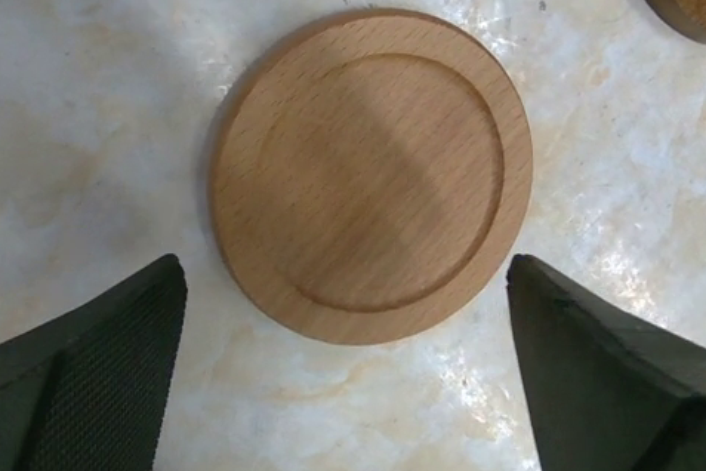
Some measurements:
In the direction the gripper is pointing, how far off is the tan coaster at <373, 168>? Close to 29 millimetres.
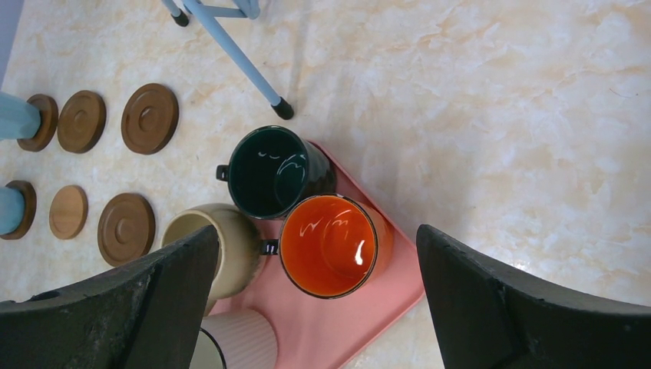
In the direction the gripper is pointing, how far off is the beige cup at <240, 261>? Close to 71 millimetres.
